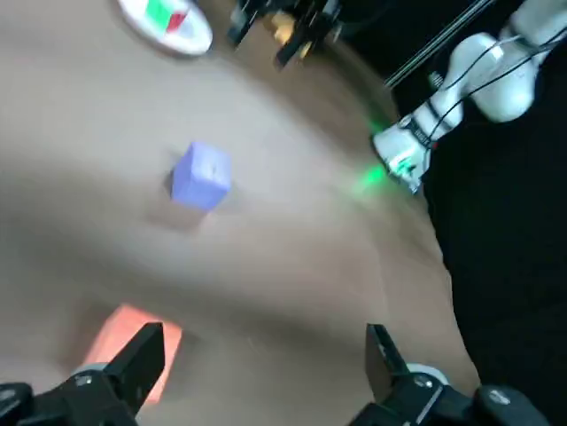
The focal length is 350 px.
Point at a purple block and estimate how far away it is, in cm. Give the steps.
Position in the image: (202, 176)
Edges: (192, 207), (212, 146)
Apparent size = sqrt((212 - 192)^2 + (207 - 146)^2) = 64 px
Physical size: about 9.0 cm
Depth = focal length * physical size / apparent size = 350 * 9.0 / 64 = 49.2 cm
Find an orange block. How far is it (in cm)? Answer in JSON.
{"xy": [122, 327], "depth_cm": 29.9}
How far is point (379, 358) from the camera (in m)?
0.116
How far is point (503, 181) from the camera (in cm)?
91.1
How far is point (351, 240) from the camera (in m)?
0.723
